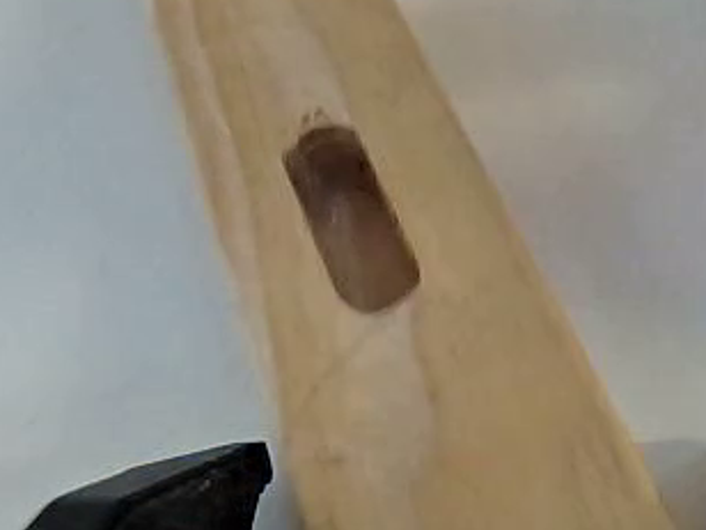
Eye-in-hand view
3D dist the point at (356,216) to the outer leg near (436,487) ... 4cm
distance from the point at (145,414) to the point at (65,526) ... 4cm
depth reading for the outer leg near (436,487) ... 8cm
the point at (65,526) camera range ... 7cm
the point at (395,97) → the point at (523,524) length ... 7cm
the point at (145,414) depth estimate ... 11cm
